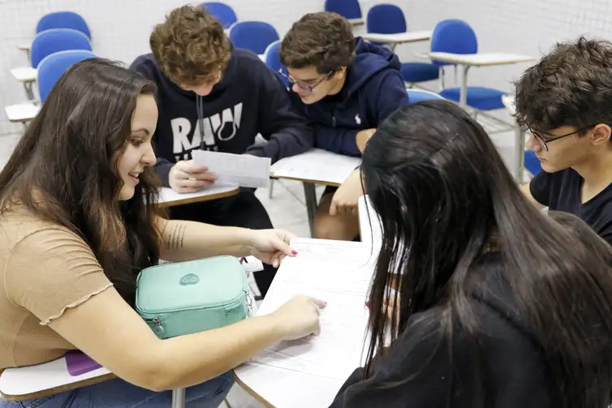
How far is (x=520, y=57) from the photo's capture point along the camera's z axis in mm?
3801

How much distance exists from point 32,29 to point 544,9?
4.17 meters

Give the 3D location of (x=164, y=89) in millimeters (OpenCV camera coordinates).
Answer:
(-516, -417, 1951)

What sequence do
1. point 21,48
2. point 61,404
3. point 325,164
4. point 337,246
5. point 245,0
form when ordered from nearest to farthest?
point 61,404
point 337,246
point 325,164
point 21,48
point 245,0

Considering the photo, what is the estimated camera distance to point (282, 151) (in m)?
2.10

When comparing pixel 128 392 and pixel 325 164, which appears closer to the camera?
pixel 128 392

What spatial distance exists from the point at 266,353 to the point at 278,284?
224 millimetres

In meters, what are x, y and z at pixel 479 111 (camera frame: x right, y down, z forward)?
(1.18, -0.63, 3.66)

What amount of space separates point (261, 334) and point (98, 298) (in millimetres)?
298

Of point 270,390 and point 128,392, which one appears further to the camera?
point 128,392

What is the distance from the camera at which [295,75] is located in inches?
79.1

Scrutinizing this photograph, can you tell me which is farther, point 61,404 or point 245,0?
point 245,0

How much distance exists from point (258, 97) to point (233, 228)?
2.62 ft

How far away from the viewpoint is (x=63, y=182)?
1.00 meters

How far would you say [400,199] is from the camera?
2.28 feet

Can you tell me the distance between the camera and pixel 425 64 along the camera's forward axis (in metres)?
4.54

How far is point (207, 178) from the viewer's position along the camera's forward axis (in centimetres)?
187

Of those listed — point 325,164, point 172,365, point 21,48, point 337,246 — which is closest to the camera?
point 172,365

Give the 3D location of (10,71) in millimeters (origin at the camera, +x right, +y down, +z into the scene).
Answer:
(-2309, -1035, 4191)

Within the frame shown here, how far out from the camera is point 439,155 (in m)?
0.66

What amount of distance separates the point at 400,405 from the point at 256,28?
3965mm

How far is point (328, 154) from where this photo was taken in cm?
219

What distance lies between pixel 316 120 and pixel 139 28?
321cm
